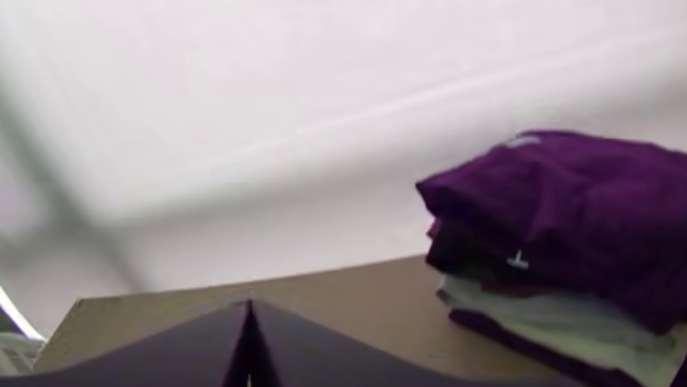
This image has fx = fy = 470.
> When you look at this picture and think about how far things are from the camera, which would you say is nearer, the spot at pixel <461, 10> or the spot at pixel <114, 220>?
the spot at pixel <461, 10>
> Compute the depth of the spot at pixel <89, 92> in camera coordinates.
about 71.2 cm
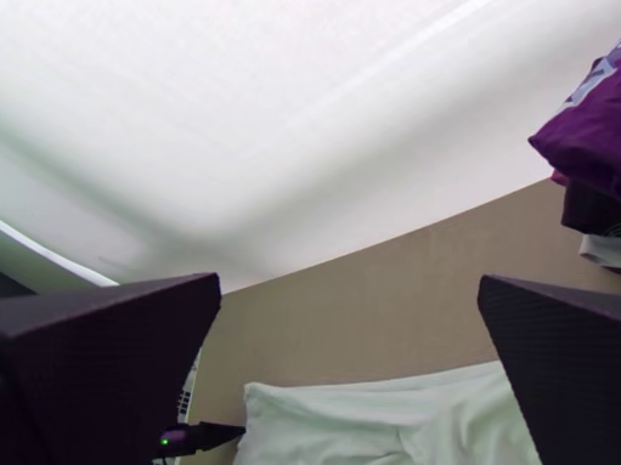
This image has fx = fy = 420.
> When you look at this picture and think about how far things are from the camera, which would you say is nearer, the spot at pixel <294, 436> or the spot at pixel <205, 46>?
the spot at pixel <205, 46>
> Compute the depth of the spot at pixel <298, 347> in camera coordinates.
about 70.3 cm
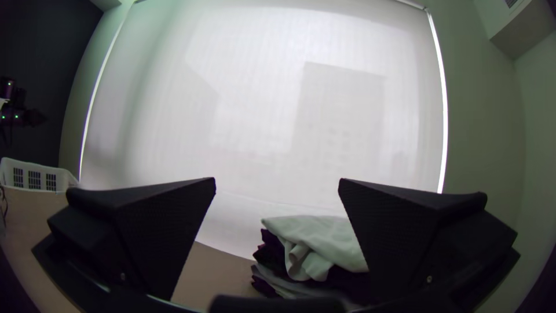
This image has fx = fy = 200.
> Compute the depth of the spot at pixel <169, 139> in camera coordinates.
about 74.3 cm
